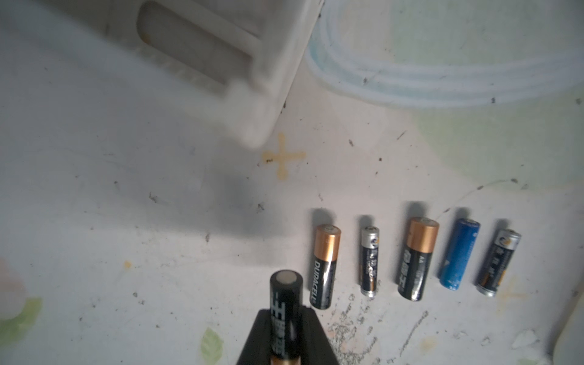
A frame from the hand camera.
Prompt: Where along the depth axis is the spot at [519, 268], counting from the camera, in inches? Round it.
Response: Roughly 6in

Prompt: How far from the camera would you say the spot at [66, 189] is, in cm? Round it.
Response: Roughly 11cm

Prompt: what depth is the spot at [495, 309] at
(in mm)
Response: Roughly 149mm

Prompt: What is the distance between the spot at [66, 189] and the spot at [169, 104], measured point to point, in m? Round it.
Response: Roughly 0.07m

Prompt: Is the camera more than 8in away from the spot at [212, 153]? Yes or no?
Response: No

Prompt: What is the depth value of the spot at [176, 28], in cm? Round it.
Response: Roughly 9cm

